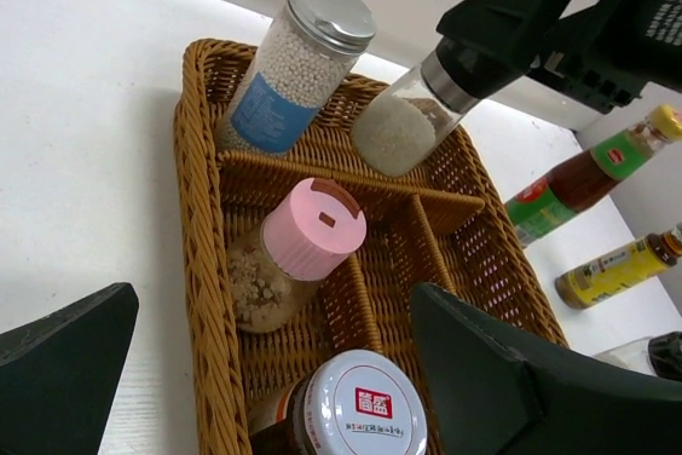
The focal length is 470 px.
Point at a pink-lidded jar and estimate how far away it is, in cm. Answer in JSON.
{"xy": [279, 261], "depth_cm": 25.3}
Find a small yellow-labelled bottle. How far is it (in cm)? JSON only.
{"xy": [602, 277], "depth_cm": 48.7}
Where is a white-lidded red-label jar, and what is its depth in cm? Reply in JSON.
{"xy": [341, 435], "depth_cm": 20.1}
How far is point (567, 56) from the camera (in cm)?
23.4
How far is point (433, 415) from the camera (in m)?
0.35
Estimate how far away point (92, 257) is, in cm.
30.0
